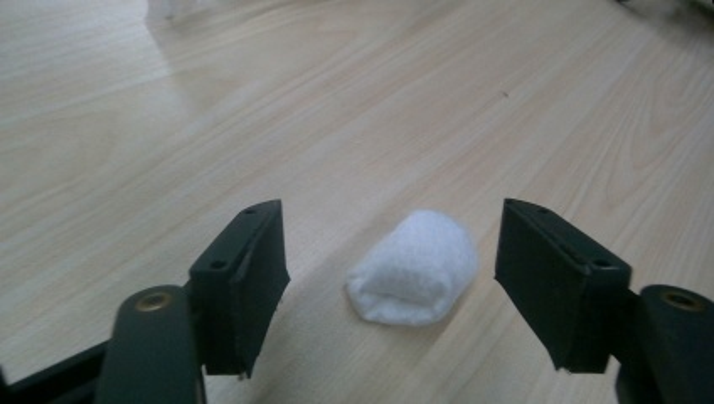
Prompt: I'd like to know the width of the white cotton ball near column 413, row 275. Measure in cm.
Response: 3.4 centimeters

